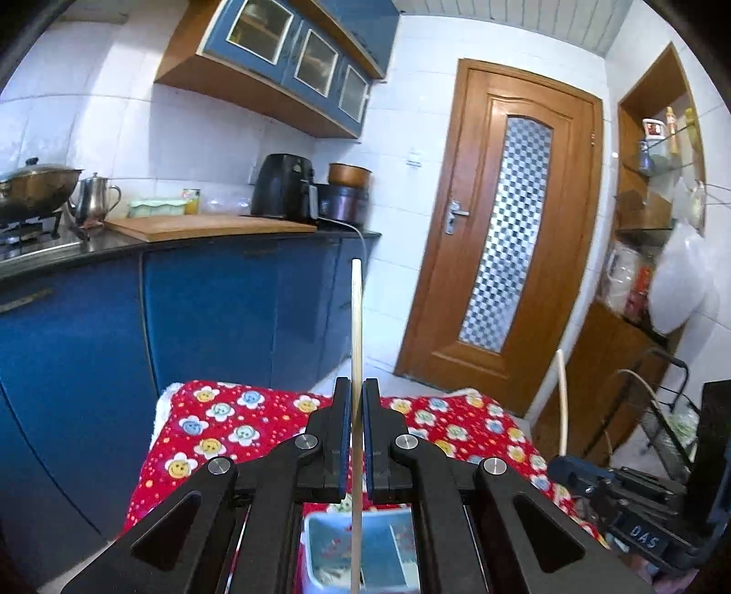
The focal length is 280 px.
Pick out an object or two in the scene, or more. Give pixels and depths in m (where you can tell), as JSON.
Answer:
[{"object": "blue cabinets", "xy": [214, 315], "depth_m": 0.664}, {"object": "light-blue utensil box", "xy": [315, 543], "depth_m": 0.143}, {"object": "wooden chopstick", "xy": [356, 329]}]

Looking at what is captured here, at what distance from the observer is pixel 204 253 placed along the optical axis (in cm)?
57.2

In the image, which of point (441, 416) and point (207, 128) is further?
point (207, 128)

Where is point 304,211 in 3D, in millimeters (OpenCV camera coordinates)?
(-231, -425, 1111)

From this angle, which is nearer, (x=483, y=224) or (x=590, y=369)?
(x=590, y=369)

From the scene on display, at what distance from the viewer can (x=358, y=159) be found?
1.442 metres

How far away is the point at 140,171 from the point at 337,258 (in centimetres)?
89.5

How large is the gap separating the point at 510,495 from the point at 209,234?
0.651m

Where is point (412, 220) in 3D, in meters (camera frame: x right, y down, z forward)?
(0.280, -0.493, 1.423)

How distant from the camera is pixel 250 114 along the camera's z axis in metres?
1.002

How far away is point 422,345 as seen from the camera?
1570 millimetres

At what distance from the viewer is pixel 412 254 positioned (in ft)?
4.831

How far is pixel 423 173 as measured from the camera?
1332 millimetres

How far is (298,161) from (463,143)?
2.791 ft

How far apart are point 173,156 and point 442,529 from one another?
120.5cm

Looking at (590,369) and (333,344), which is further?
(333,344)

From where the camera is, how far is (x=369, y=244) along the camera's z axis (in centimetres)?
148.5

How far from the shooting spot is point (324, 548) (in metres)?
0.153
